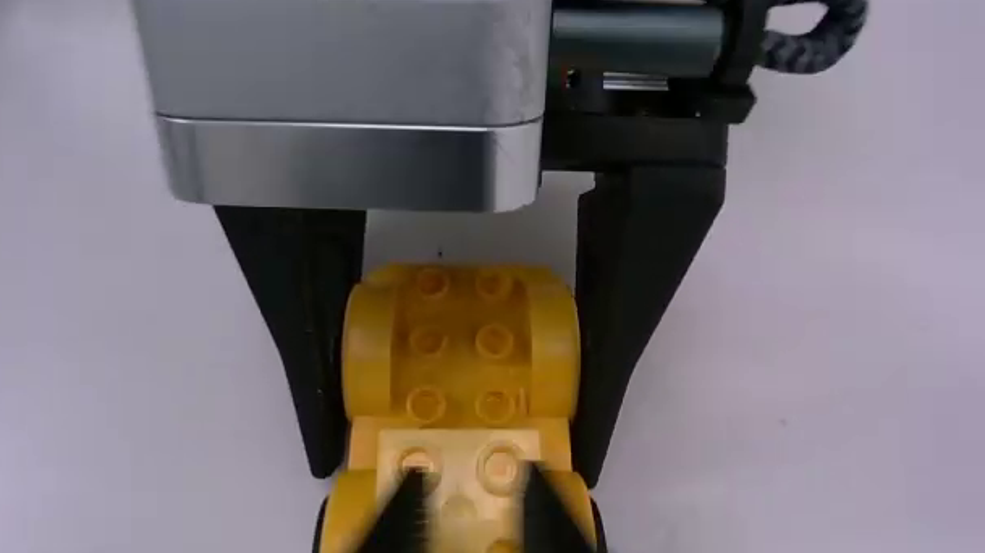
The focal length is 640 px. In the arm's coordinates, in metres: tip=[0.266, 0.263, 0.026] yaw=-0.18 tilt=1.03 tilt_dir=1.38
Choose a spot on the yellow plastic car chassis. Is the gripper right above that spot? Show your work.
Yellow plastic car chassis: pixel (460, 377)
Going straight down, the gripper lands at: (471, 529)
Error right in the picture ≈ -0.002 m
Error up in the picture ≈ 0.032 m
Picture right, in the arm's axes = (cos(yaw), sin(yaw)) = (cos(-0.18), sin(-0.18)) = (0.984, -0.179)
Picture up, in the arm's axes = (-sin(yaw), cos(yaw)) = (0.179, 0.984)
Move = error right × picture right + error up × picture up = -0.002 × (0.984, -0.179) + 0.032 × (0.179, 0.984) = (0.004, 0.032) m
Goal = tip + move = (0.266, 0.263) + (0.004, 0.032) = (0.270, 0.295) m
Length of the move = √(0.004² + 0.032²) = 0.032 m
Lined up (within 0.02 m)? 0.032 ≥ 0.02, so no
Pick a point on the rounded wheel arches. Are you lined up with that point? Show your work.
Rounded wheel arches: pixel (555, 340)
Going straight down, the gripper lands at: (471, 529)
Error right in the picture ≈ 0.019 m
Error up in the picture ≈ 0.038 m
Picture right, in the arm's axes = (cos(yaw), sin(yaw)) = (cos(-0.18), sin(-0.18)) = (0.984, -0.179)
Picture up, in the arm's axes = (-sin(yaw), cos(yaw)) = (0.179, 0.984)
Move = error right × picture right + error up × picture up = 0.019 × (0.984, -0.179) + 0.038 × (0.179, 0.984) = (0.025, 0.034) m
Goal = tip + move = (0.266, 0.263) + (0.025, 0.034) = (0.291, 0.297) m
Length of the move = √(0.025² + 0.034²) = 0.042 m
Lined up (within 0.02 m)? 0.042 ≥ 0.02, so no
